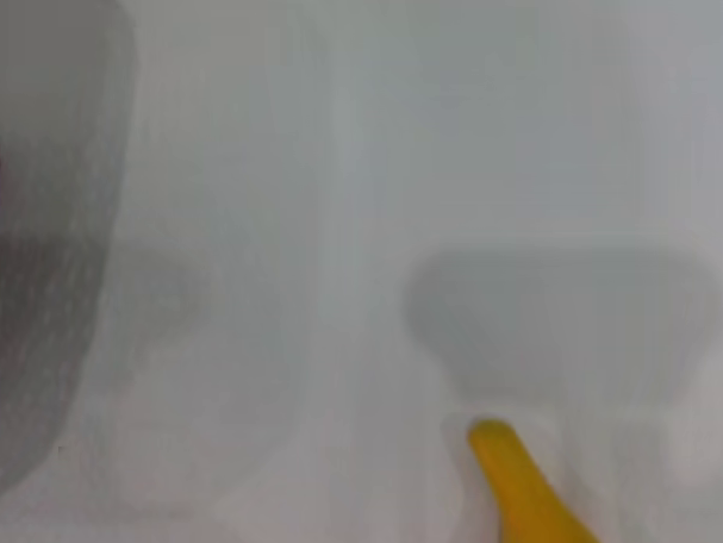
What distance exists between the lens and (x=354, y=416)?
0.752 feet

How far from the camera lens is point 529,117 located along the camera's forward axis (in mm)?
263

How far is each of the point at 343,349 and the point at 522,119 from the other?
0.350 ft

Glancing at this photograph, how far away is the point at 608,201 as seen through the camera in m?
0.253

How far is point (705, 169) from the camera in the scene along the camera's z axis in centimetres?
25.7

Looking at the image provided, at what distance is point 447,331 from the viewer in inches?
9.35

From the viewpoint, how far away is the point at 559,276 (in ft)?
0.800

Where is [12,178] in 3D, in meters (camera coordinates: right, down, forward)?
(-0.120, -0.032, 0.253)

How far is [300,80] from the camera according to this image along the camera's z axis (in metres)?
0.267

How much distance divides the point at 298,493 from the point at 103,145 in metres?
0.137

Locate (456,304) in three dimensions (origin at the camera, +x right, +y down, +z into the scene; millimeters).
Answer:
(32, 11, 240)

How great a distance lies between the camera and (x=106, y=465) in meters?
0.225

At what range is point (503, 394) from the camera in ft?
0.760

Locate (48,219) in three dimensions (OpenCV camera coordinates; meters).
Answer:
(-0.106, -0.018, 0.248)

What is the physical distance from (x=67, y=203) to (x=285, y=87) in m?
0.086

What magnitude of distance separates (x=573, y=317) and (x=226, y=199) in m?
0.124

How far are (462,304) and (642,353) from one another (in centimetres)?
6.0

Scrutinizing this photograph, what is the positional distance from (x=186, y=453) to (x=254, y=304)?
51 millimetres
